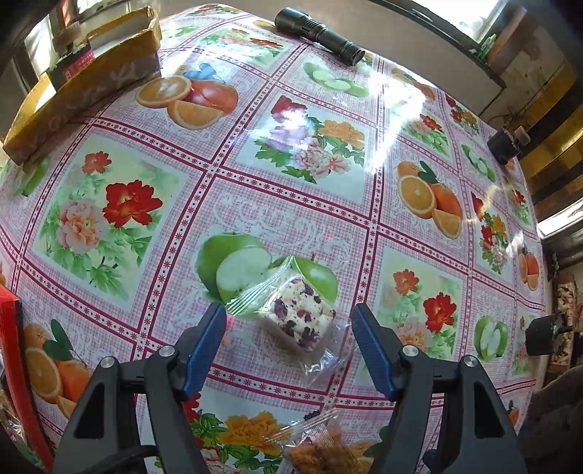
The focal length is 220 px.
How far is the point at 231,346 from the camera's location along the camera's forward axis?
116mm

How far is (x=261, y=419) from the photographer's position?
105 mm

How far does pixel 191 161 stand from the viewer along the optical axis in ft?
0.452

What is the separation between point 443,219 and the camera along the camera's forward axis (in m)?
0.173

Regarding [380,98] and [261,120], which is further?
[380,98]

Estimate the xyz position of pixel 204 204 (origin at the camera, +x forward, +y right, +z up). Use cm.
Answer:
(13.5, -5.4, 2.7)

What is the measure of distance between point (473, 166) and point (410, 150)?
131mm

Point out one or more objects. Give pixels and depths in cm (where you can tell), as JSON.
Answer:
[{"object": "black torch", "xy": [319, 35]}, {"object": "yellow cardboard box", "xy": [84, 87]}, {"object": "tabletop", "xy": [120, 204], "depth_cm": 11.3}]

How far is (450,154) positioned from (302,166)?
0.687 feet

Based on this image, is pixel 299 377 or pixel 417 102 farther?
pixel 417 102

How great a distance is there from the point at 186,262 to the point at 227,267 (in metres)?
0.026

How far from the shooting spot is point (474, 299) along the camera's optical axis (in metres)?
0.155

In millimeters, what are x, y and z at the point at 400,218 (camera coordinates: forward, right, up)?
(163, 89, 22)

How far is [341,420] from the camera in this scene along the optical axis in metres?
0.111

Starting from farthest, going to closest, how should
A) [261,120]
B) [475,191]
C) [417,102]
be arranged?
[417,102] → [475,191] → [261,120]

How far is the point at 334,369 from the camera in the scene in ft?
0.397

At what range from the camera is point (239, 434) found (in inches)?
3.94

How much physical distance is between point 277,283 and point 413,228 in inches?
4.68
